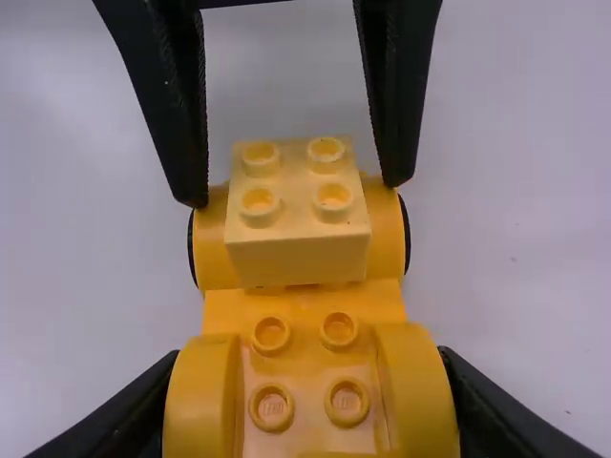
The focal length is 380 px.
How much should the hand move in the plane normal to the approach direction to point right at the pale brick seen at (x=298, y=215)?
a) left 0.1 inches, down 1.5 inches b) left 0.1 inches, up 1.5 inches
b)
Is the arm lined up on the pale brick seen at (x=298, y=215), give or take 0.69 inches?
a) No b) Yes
a)
